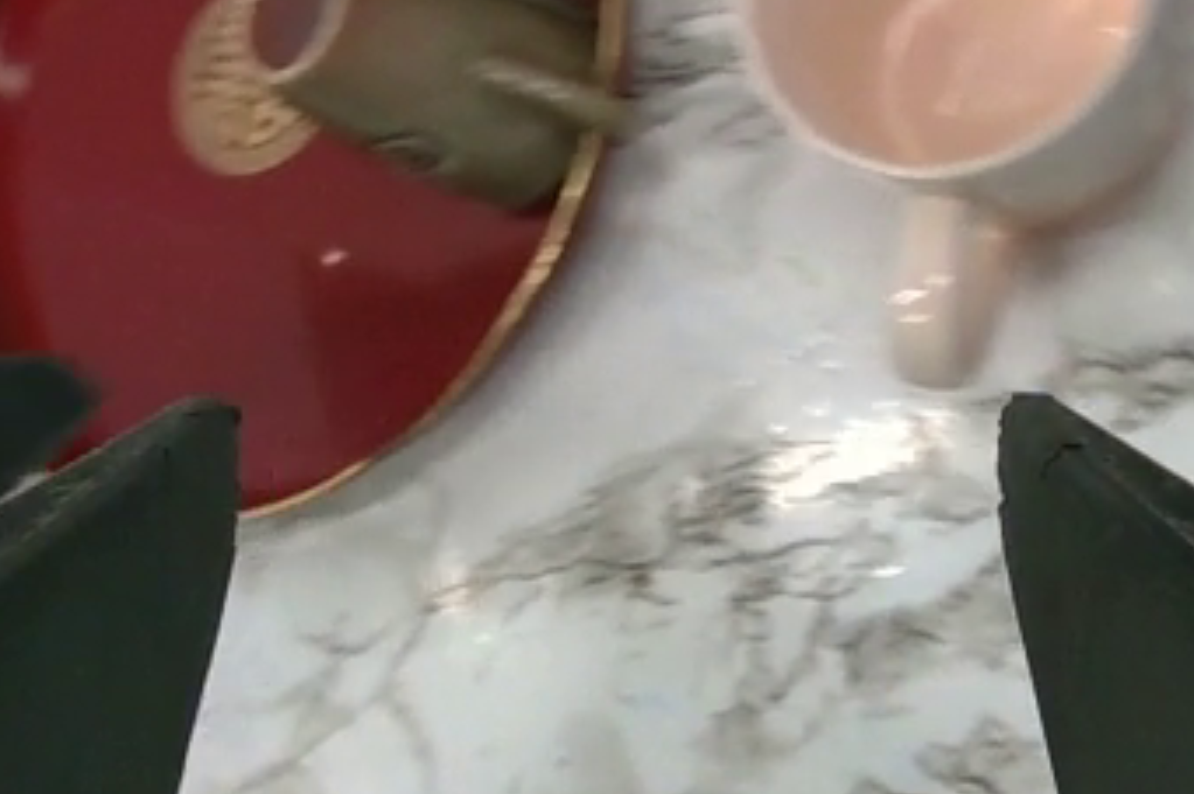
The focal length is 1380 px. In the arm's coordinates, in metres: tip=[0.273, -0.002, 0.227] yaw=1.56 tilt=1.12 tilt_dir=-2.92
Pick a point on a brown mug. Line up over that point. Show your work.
Brown mug: pixel (463, 78)
Going straight down, the gripper lands at: (1027, 474)
Offset right in the image ~ -0.123 m
Offset up in the image ~ 0.103 m
Image right, in the arm's axes = (cos(yaw), sin(yaw)) = (cos(1.56), sin(1.56)) = (0.011, 1.000)
Image up, in the arm's axes = (-sin(yaw), cos(yaw)) = (-1.000, 0.011)
Move = offset right * image right + offset up * image up = -0.123 * (0.011, 1.000) + 0.103 * (-1.000, 0.011) = (-0.104, -0.122) m
Goal = tip + move = (0.273, -0.002) + (-0.104, -0.122) = (0.169, -0.124) m
Length of the move = sqrt((-0.104)**2 + (-0.122)**2) = 0.160 m
Lined up to begin with (within 0.02 m)? 0.160 >= 0.02, so no
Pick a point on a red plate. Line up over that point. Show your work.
Red plate: pixel (330, 292)
Going straight down, the gripper lands at: (1027, 474)
Offset right in the image ~ -0.215 m
Offset up in the image ~ 0.064 m
Image right, in the arm's axes = (cos(yaw), sin(yaw)) = (cos(1.56), sin(1.56)) = (0.011, 1.000)
Image up, in the arm's axes = (-sin(yaw), cos(yaw)) = (-1.000, 0.011)
Move = offset right * image right + offset up * image up = -0.215 * (0.011, 1.000) + 0.064 * (-1.000, 0.011) = (-0.066, -0.214) m
Goal = tip + move = (0.273, -0.002) + (-0.066, -0.214) = (0.207, -0.216) m
Length of the move = sqrt((-0.066)**2 + (-0.214)**2) = 0.224 m
Lined up to begin with (within 0.02 m)? 0.224 >= 0.02, so no
